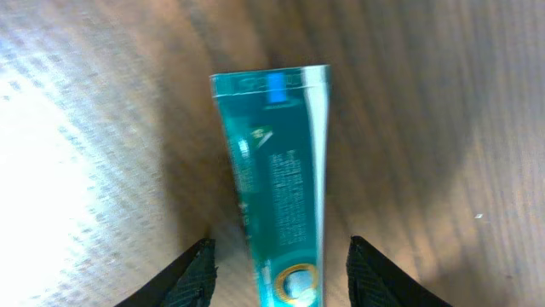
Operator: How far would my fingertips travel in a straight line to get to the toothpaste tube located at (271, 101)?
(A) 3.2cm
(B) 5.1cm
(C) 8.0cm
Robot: B
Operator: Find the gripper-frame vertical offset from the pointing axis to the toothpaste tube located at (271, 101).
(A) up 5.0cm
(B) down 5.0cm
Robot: A
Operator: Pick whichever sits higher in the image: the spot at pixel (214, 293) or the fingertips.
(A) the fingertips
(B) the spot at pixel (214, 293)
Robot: A
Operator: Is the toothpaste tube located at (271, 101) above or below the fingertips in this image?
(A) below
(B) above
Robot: B
